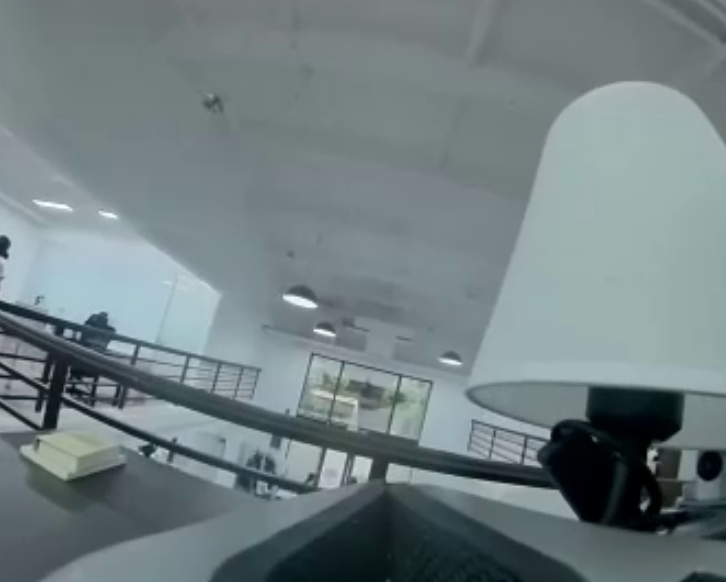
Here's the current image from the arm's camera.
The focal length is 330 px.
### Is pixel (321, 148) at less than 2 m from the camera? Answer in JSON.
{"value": false}

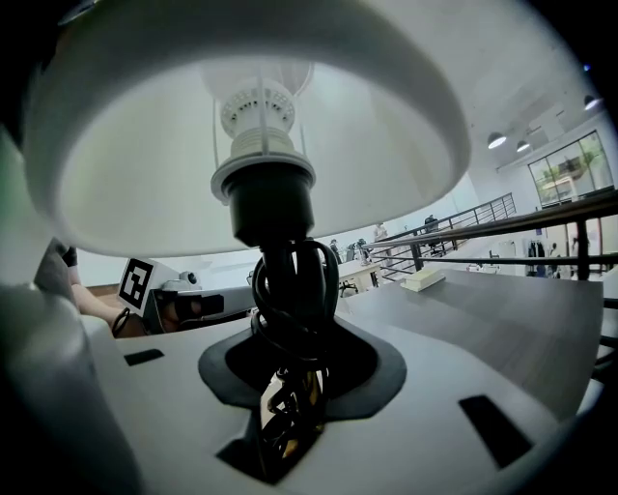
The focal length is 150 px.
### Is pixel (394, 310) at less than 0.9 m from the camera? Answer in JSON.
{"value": true}

